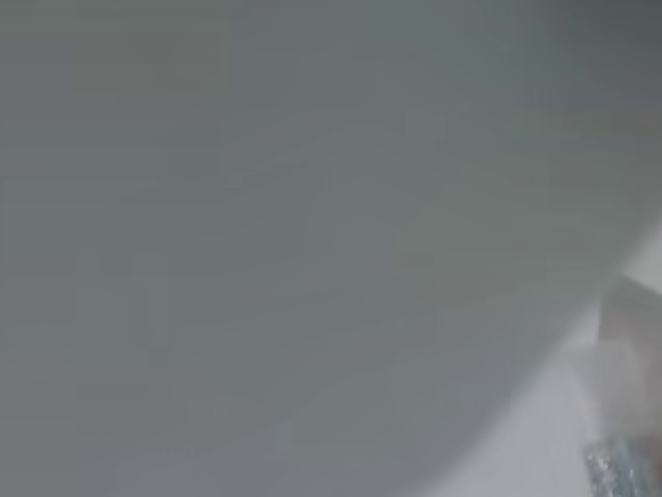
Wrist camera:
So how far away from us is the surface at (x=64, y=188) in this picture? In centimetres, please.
27.9 centimetres
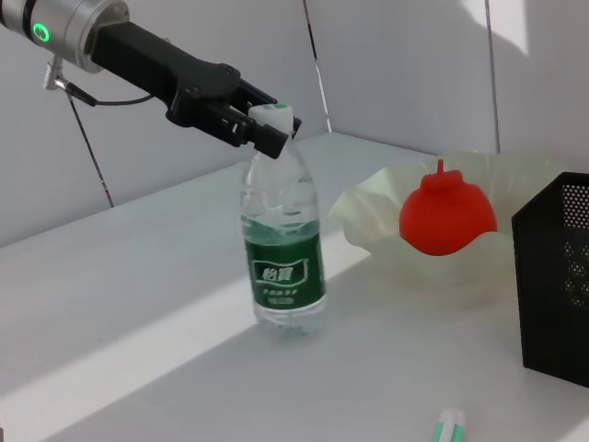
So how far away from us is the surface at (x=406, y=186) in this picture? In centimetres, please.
59.0 centimetres
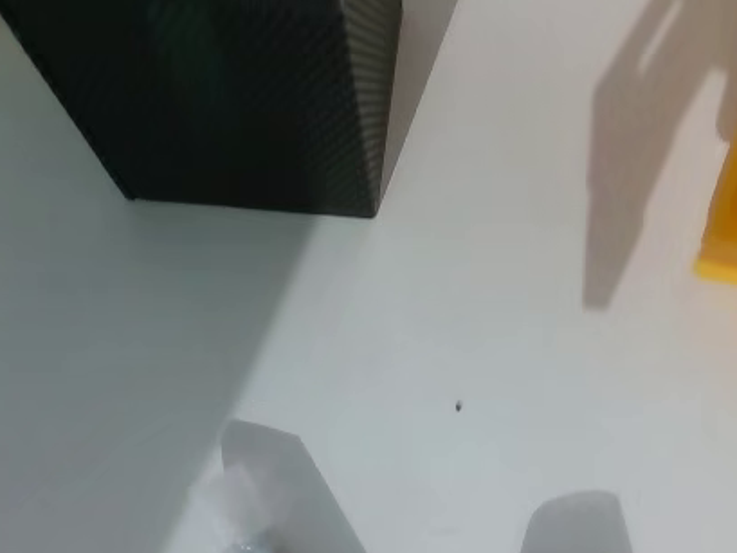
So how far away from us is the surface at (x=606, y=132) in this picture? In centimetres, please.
29.8 centimetres
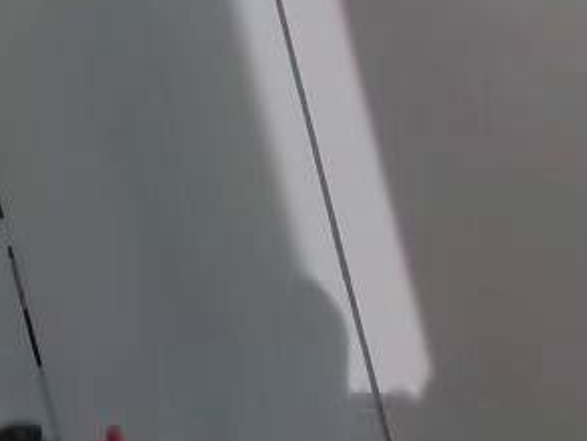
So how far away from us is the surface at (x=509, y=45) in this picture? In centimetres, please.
59.6 centimetres
